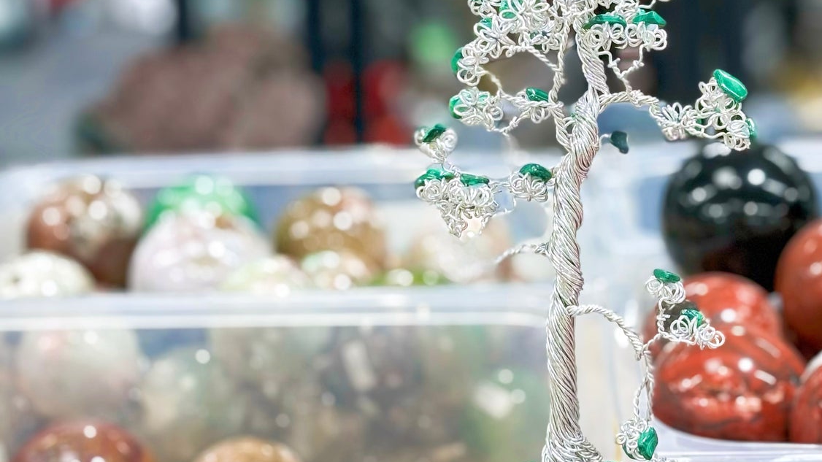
| the green crystal sphere seen at column 201, row 198 depth | 102.1 cm |
| the black sphere seen at column 735, row 210 depth | 92.7 cm |
| pixel column 717, row 203 depth | 92.8 cm |
| pixel column 561, row 362 depth | 74.1 cm |
